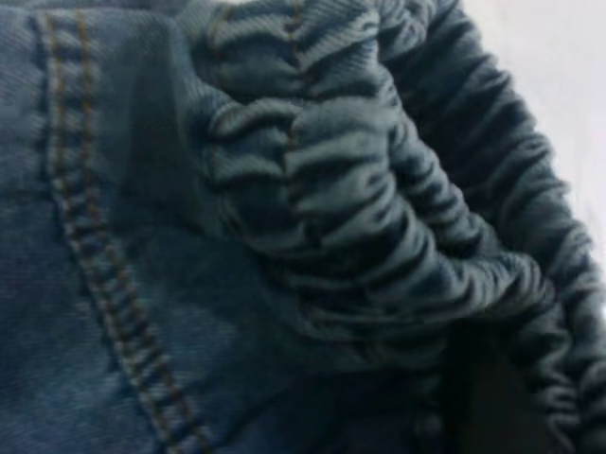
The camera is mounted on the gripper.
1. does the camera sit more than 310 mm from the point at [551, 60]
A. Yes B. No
A
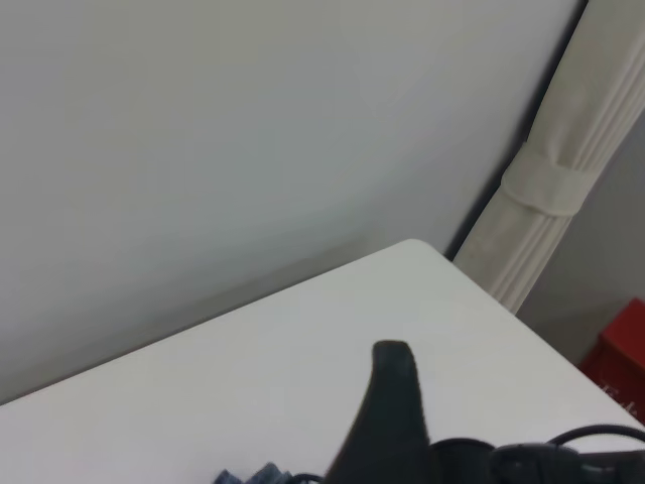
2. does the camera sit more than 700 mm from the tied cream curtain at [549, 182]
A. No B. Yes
B
